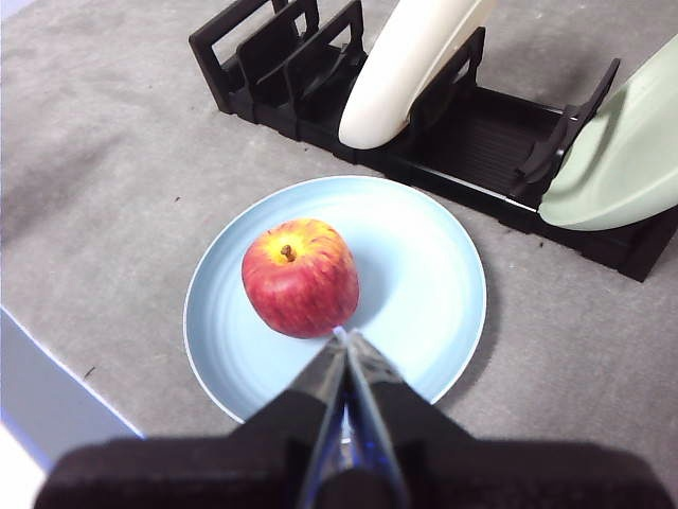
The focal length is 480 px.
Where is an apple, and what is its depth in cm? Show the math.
Location: (300, 275)
Edge pixels: (275, 227), (328, 332)
Apparent span = sqrt((328 - 275)**2 + (332 - 227)**2) = 118 px
Real span ~ 7.3 cm
Depth = focal length * real span / apparent span = 480 * 7.3 / 118 = 29.7 cm
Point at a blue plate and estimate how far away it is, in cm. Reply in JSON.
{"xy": [420, 312], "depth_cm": 32.2}
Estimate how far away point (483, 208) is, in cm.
36.2
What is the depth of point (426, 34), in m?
0.255
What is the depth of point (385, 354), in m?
0.310
